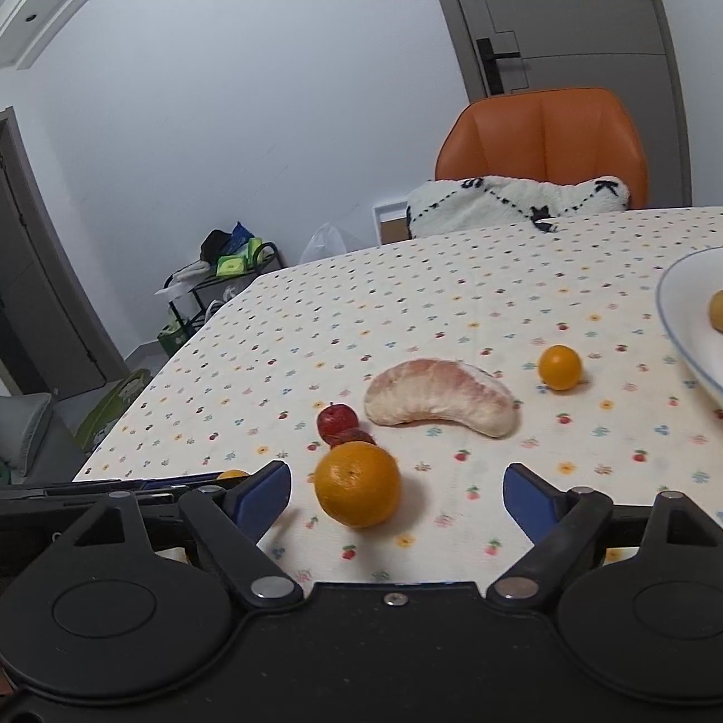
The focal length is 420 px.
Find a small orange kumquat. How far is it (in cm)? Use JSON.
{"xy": [559, 367], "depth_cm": 21.4}
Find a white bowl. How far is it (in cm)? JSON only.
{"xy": [718, 367], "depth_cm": 18.7}
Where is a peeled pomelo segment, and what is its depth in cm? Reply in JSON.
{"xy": [442, 397], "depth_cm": 22.6}
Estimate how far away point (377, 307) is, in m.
0.37
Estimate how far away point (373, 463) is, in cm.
17.5
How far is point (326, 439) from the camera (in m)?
0.23
